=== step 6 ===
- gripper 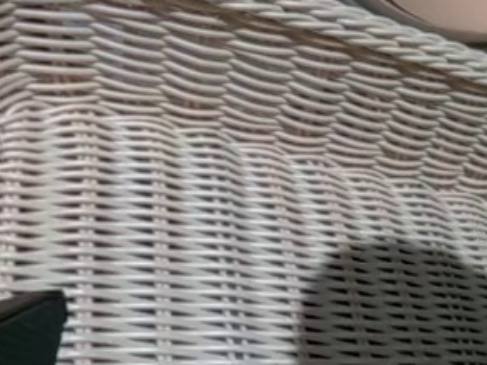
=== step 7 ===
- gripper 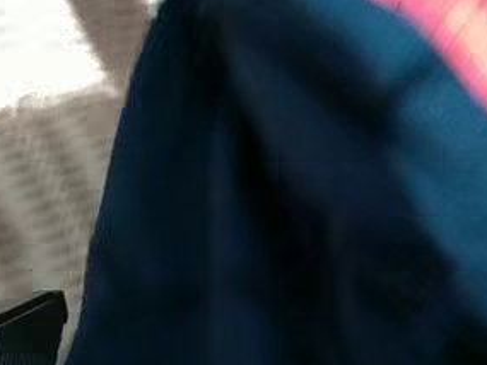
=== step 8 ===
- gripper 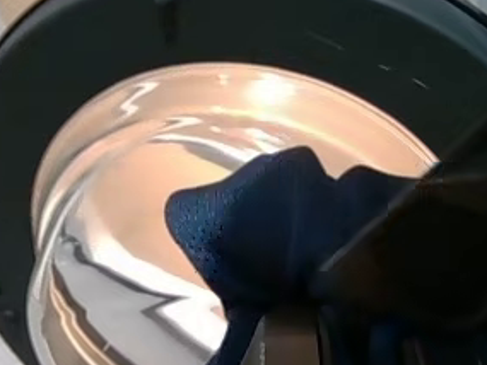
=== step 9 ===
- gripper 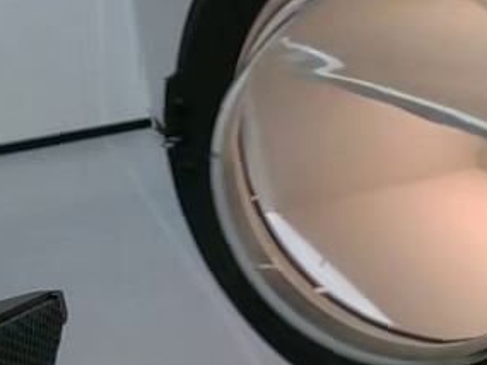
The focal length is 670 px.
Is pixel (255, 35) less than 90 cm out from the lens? yes
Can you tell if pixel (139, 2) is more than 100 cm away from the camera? yes
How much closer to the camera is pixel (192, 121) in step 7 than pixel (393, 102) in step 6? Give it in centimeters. 14.2 cm
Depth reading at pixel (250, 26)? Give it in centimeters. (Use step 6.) 25.6 cm
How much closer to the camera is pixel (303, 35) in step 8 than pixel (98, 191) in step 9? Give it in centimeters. 119.2 cm
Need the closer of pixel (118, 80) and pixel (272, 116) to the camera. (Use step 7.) pixel (272, 116)
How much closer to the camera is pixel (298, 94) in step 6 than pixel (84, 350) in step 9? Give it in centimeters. 69.8 cm
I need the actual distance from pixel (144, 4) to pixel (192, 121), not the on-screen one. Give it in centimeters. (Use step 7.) 7.9 cm
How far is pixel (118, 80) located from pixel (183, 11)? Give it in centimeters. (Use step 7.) 5.7 cm
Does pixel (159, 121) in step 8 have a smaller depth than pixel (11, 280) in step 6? no
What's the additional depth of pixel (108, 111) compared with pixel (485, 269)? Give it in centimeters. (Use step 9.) 143.0 cm
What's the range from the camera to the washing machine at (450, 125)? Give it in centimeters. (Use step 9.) 39.1 cm
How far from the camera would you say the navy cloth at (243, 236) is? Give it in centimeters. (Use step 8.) 10.9 cm
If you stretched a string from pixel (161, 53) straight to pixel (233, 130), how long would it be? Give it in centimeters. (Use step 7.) 2.3 cm
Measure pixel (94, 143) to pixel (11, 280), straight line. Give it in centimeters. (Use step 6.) 6.3 cm
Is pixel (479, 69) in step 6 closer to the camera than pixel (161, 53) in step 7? no
